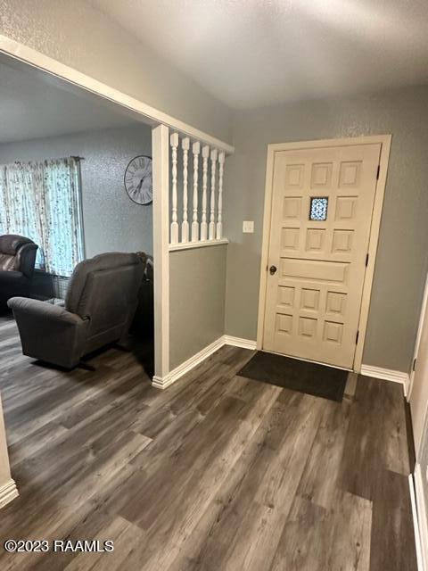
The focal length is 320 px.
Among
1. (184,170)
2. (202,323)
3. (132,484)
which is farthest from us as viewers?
(202,323)

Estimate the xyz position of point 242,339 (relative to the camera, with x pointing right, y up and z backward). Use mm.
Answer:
(303, -581, -3492)

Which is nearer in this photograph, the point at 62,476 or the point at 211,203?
the point at 62,476

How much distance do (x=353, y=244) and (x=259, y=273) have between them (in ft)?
2.98

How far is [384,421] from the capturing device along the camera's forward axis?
2299 mm

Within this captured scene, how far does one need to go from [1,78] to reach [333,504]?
362cm

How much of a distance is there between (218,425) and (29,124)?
4.01 metres

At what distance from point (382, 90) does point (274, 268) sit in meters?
1.68

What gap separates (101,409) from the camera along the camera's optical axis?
2311 millimetres

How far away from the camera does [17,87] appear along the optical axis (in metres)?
2.71

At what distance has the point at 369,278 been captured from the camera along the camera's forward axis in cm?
281

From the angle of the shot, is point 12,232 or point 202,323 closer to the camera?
point 202,323

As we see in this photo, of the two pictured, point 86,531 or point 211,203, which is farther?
point 211,203

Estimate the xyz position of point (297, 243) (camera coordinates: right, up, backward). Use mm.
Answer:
(784, 398, -3047)

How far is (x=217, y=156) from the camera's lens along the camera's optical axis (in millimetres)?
3049

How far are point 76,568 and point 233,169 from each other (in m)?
3.07

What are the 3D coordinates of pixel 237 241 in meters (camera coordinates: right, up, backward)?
(0.24, 0.45, -3.32)

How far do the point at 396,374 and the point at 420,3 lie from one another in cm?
257

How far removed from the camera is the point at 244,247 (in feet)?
10.8

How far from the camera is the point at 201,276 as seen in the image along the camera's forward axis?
117 inches

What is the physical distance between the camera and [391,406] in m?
2.48

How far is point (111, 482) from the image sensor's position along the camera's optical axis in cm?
170

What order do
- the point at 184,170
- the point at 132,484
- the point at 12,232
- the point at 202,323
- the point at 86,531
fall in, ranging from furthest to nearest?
the point at 12,232 > the point at 202,323 > the point at 184,170 > the point at 132,484 > the point at 86,531
